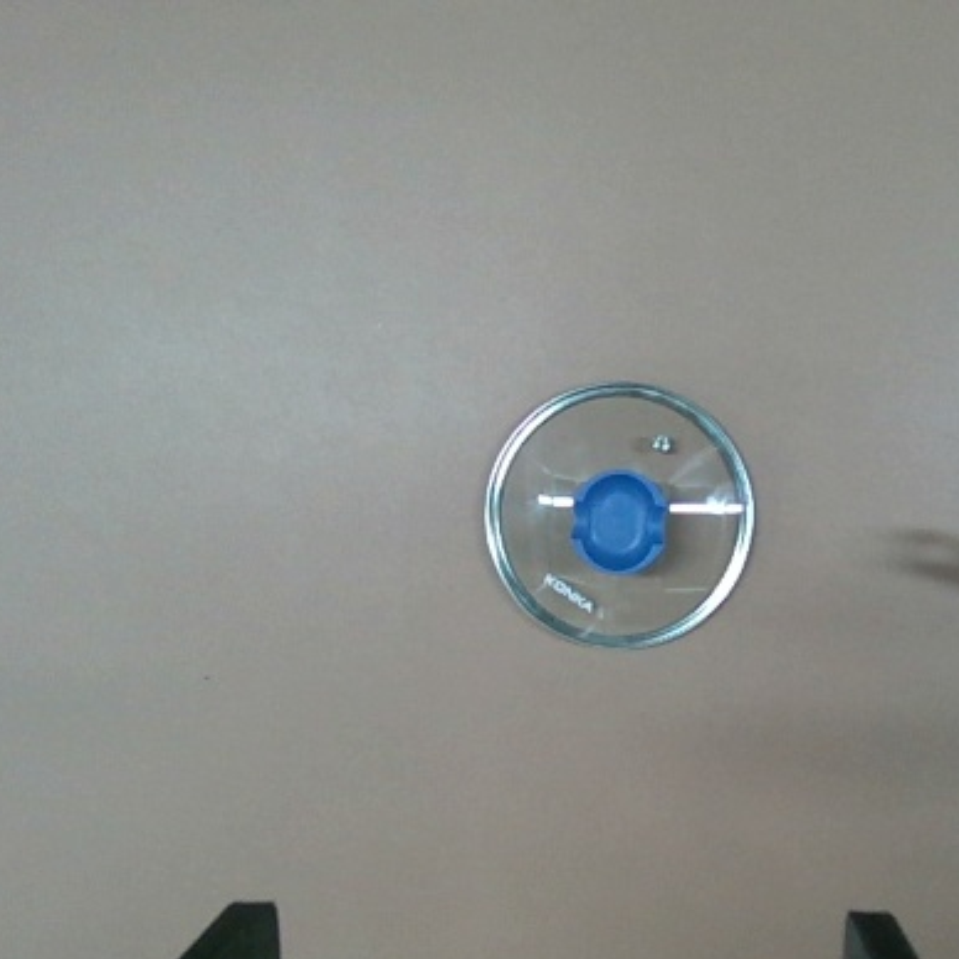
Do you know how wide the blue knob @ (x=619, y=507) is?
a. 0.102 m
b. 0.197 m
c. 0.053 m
c
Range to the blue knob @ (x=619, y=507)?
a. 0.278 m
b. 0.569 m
b
